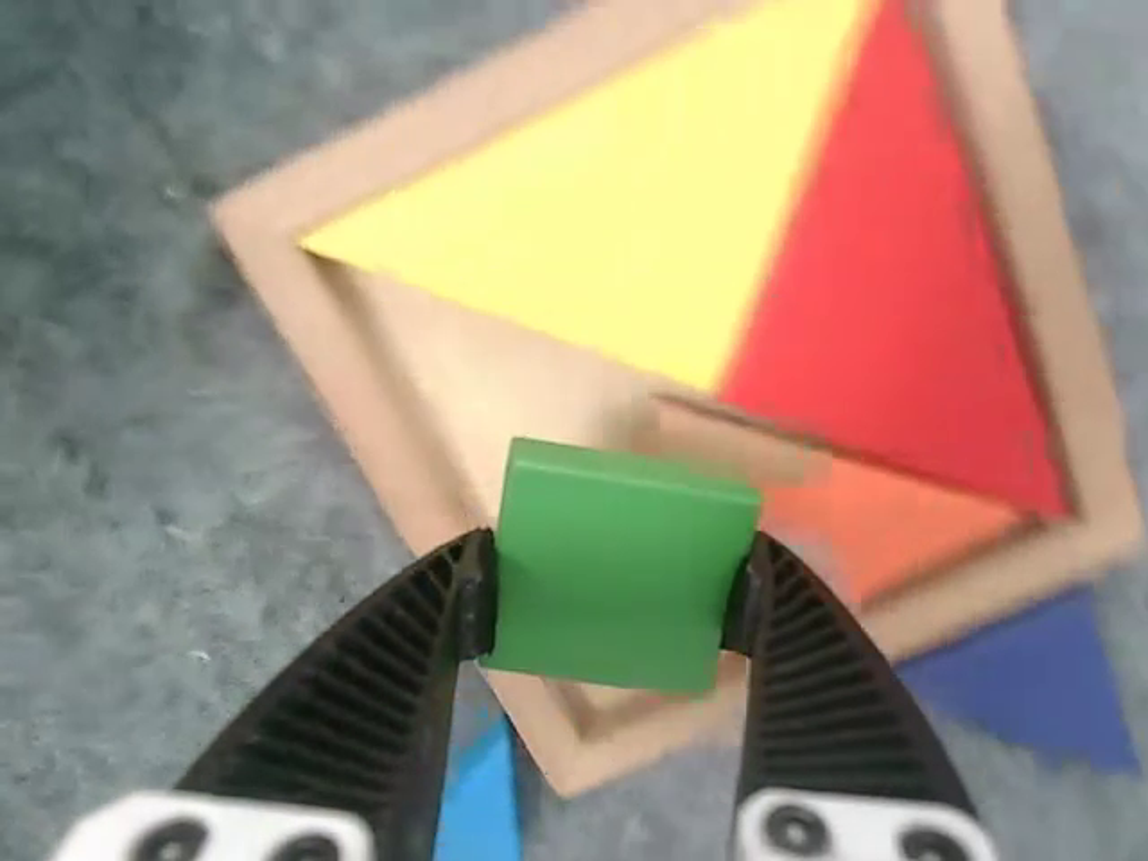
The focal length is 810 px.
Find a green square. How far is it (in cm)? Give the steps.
Location: (621, 567)
Opposite edges: (496, 551), (730, 589)
Apparent span = sqrt((730 - 496)**2 + (589 - 551)**2) = 237 px
Real span ~ 3.6 cm
Distance from the camera = focal length * real span / apparent span = 810 * 3.6 / 237 = 12.3 cm
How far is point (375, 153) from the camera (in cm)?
12.1
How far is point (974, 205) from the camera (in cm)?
12.9
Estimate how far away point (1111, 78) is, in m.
0.135
